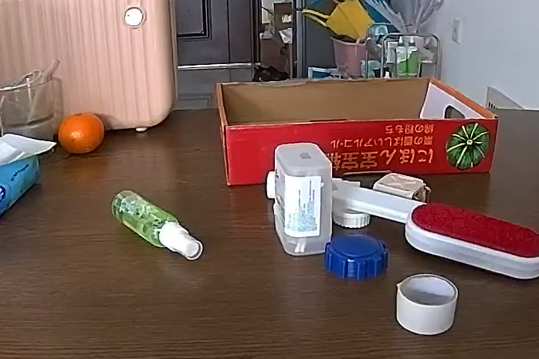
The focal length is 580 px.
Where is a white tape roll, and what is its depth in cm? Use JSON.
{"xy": [427, 299], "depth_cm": 43.2}
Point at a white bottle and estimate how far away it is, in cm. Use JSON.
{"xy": [303, 171], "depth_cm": 48.1}
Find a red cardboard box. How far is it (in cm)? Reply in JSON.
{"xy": [371, 125], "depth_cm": 63.7}
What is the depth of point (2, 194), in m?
0.586
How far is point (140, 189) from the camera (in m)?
0.649
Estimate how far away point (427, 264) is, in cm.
49.6
